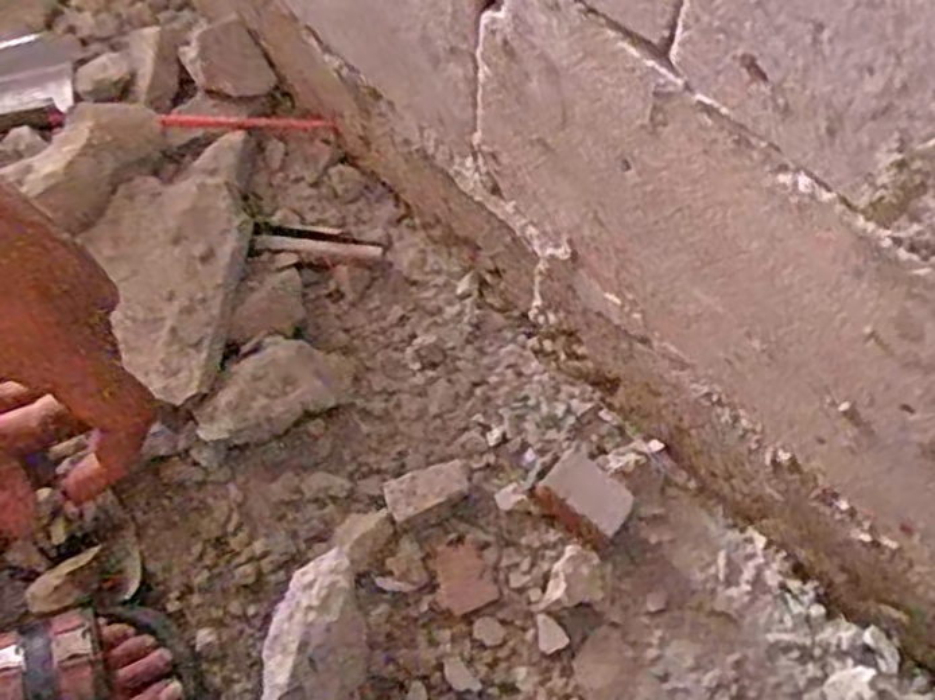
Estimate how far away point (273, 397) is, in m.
0.684
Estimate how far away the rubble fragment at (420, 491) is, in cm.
70.3
